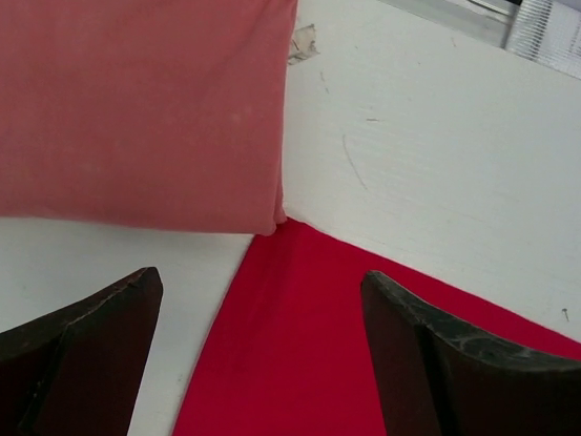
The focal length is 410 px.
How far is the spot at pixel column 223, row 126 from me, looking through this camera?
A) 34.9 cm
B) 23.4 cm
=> B)
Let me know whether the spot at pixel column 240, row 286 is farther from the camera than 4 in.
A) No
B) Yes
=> B)
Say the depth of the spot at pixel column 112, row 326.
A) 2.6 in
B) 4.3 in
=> B)
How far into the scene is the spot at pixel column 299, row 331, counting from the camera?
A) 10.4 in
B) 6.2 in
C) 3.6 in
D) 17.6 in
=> A)
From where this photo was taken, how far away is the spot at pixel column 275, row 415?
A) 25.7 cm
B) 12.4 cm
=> A)
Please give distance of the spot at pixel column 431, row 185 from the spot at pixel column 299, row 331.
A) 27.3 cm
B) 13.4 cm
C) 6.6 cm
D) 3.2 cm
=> B)
